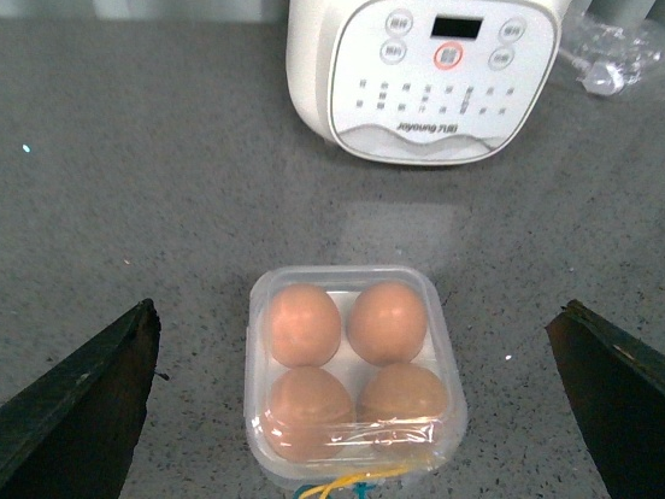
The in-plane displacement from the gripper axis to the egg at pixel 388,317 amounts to 3.0 cm to the right and 9.4 cm down.
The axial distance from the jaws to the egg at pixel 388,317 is 10.5 cm.
